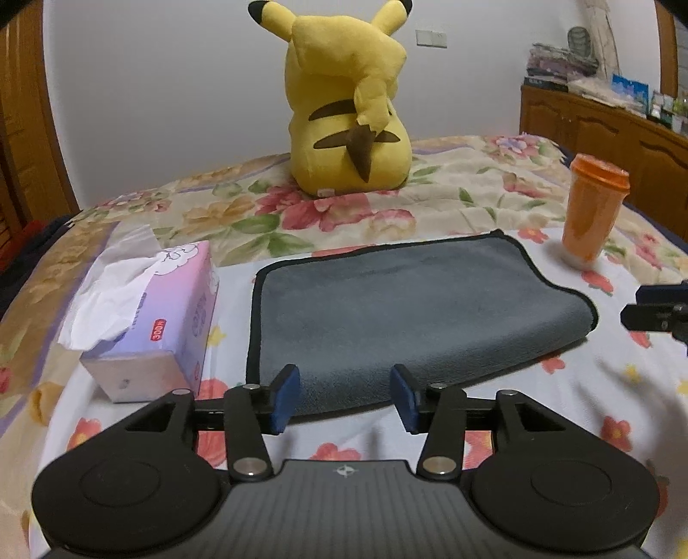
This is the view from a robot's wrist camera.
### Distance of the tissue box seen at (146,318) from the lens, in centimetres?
20.6 cm

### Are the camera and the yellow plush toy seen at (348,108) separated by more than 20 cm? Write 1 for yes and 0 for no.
1

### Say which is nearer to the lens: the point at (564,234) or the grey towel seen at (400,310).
the grey towel seen at (400,310)

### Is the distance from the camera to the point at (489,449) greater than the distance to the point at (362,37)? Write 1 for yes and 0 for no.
0

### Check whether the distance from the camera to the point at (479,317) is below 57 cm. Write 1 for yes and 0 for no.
1

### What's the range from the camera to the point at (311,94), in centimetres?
49.0 cm

